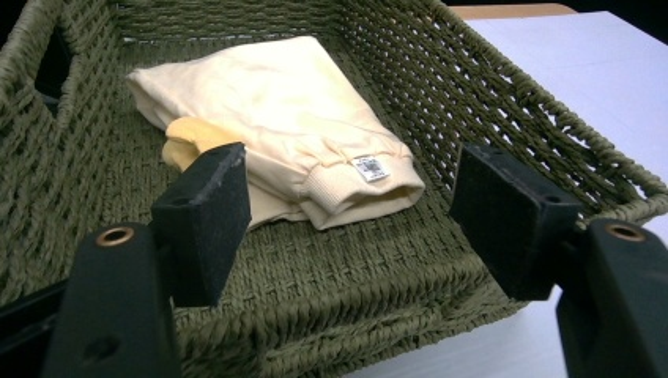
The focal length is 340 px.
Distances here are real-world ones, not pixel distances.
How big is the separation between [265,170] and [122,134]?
0.16 m

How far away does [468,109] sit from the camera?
0.24 m

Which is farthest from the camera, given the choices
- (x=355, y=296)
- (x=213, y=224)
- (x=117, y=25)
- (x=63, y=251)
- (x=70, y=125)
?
(x=117, y=25)

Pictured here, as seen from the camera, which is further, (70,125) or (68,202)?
(70,125)

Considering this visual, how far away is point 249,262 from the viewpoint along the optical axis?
22.4cm

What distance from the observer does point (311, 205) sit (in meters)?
0.22

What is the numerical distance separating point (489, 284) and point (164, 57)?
0.38 metres

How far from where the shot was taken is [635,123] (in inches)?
15.68

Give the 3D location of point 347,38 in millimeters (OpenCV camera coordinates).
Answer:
(16, -184, 416)

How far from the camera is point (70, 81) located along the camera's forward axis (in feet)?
0.70

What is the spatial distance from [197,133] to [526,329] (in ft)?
0.79

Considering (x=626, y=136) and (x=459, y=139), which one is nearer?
(x=459, y=139)

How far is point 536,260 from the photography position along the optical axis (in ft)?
0.26

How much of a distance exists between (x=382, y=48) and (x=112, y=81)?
25.4 centimetres

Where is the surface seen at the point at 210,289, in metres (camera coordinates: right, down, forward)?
(-0.029, 0.023, 0.079)

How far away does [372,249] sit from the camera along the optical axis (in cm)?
24.1

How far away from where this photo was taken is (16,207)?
138 millimetres

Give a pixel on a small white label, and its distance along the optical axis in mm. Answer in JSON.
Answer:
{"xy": [371, 167], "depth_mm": 230}
